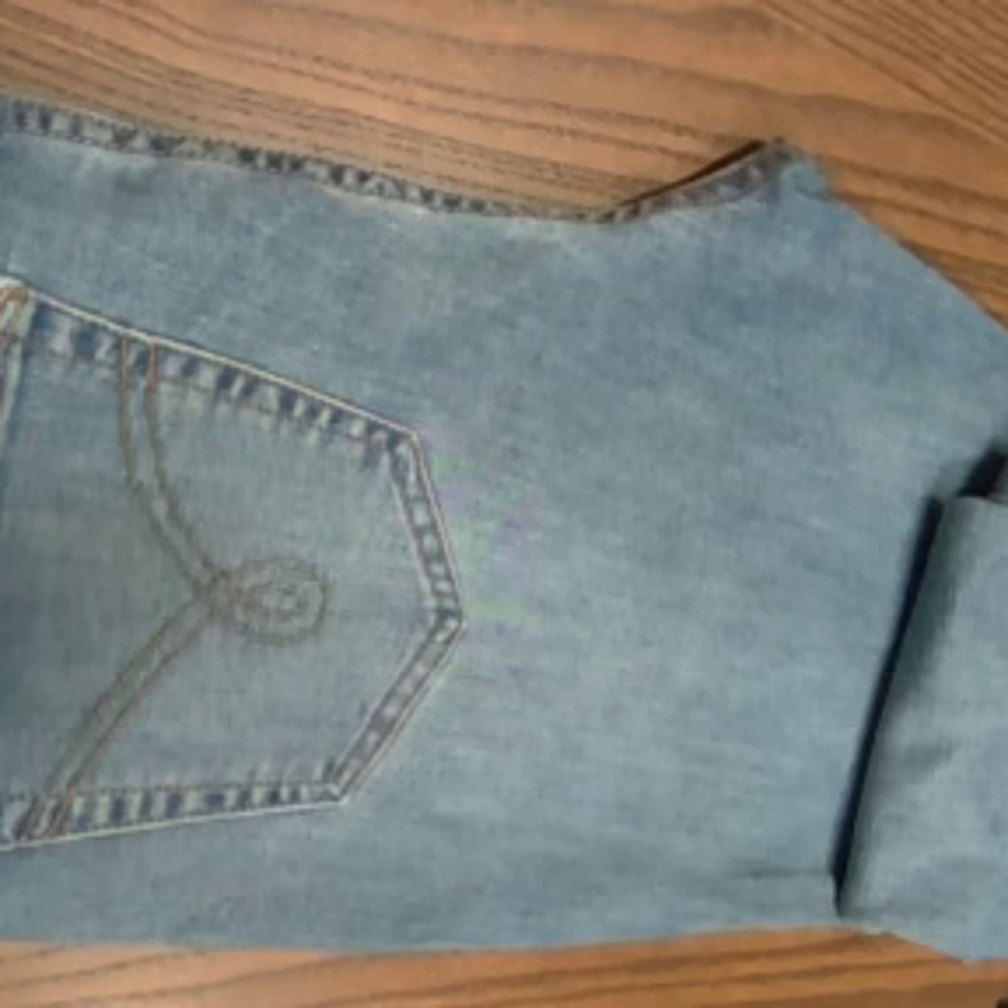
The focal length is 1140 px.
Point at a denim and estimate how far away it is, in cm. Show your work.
Location: (106, 530)
Edge pixels: (234, 943), (331, 162)
Apparent size = sqrt((331 - 234)**2 + (943 - 162)**2) = 787 px
Real size ~ 22.4 cm
Distance = focal length * real size / apparent size = 1140 * 22.4 / 787 = 32.4 cm
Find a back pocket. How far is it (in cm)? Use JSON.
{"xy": [201, 596], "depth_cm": 30.7}
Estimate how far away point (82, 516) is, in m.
0.295
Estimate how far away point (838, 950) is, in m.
0.440
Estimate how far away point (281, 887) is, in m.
0.341
